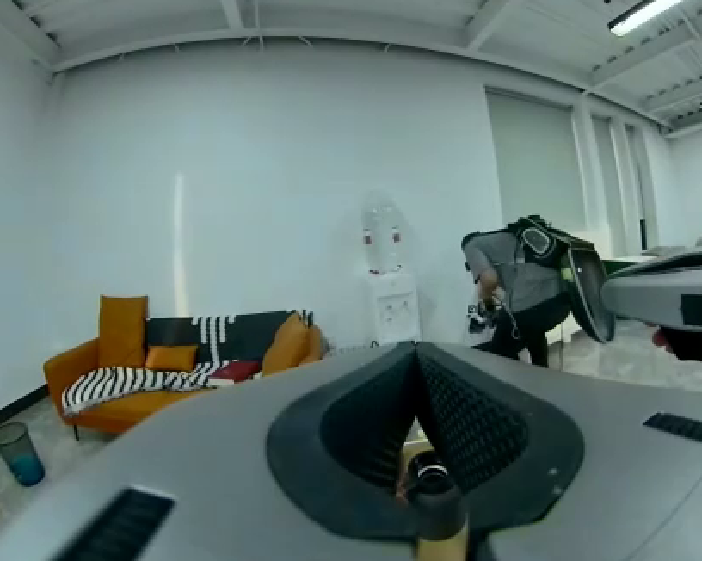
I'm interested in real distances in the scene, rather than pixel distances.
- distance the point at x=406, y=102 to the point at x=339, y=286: 1.58 m
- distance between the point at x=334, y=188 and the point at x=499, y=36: 2.16 m
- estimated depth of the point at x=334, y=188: 1.83 m
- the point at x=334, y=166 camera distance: 1.80 m
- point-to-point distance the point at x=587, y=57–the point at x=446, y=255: 2.85 m
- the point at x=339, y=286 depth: 1.94 m
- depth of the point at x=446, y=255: 1.99 m
